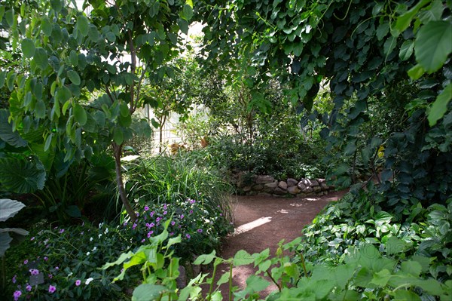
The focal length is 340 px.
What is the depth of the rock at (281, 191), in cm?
583.6
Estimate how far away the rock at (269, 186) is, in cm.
587.5
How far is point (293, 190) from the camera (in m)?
5.816
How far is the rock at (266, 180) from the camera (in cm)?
594.5
